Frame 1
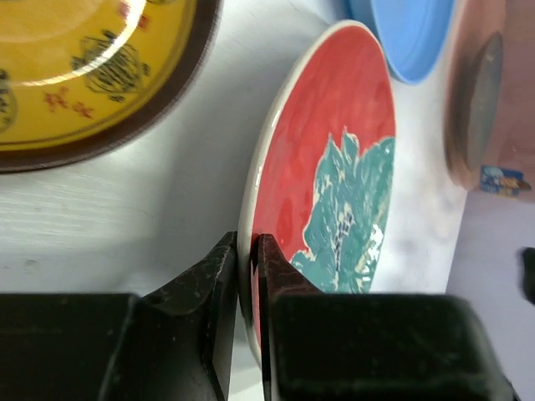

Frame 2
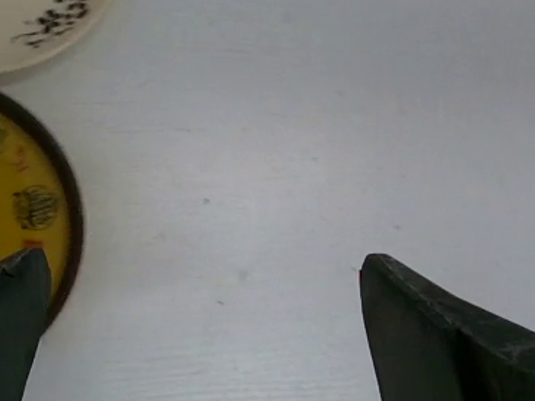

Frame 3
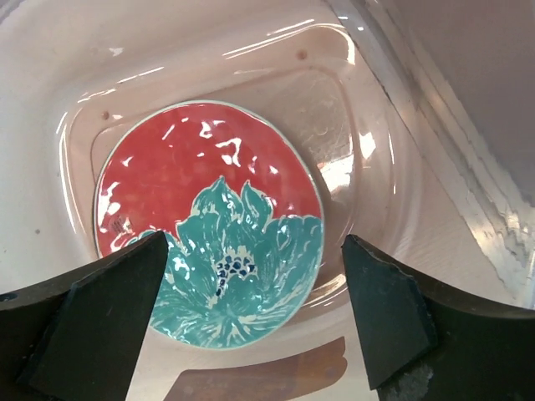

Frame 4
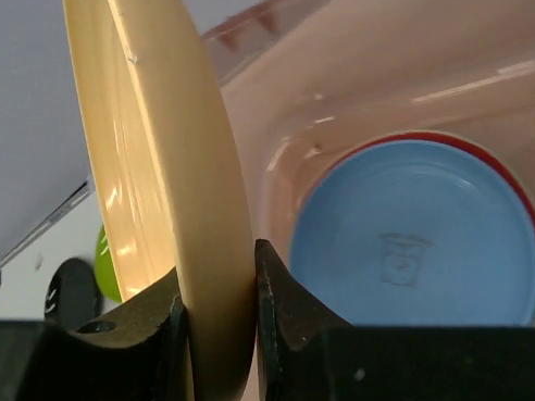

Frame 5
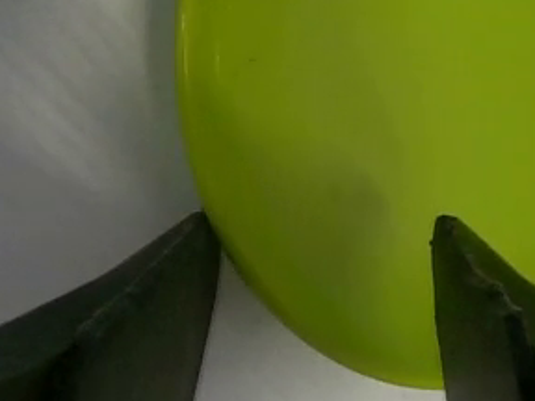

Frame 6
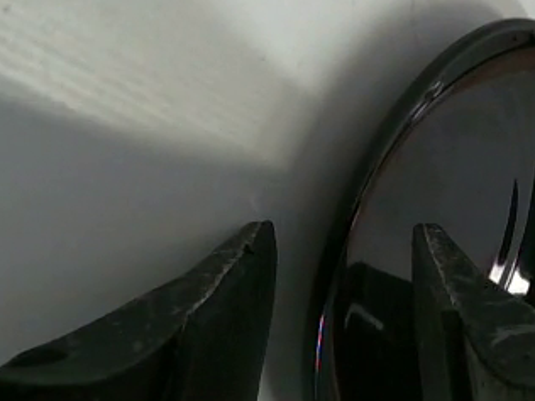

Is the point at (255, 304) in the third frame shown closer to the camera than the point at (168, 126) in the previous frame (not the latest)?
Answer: No.
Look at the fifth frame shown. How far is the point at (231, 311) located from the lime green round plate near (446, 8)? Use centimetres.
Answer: About 8.2 cm.
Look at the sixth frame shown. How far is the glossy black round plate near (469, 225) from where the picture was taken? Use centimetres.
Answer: About 20.6 cm.
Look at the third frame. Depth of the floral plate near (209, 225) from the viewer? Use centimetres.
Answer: About 29.2 cm.
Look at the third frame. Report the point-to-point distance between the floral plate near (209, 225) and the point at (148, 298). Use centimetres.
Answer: About 16.5 cm.
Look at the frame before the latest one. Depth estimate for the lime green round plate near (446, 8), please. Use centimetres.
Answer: About 16.0 cm.
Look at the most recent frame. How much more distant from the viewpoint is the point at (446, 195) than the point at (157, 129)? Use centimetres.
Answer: About 6.2 cm.
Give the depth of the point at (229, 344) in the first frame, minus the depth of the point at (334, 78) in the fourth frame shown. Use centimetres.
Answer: -36.0 cm.
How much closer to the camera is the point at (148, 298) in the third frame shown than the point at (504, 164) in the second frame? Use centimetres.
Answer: 24.3 cm.
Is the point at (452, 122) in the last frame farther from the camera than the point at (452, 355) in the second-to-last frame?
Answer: Yes.
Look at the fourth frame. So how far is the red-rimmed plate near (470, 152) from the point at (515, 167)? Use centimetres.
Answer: About 5.1 cm.
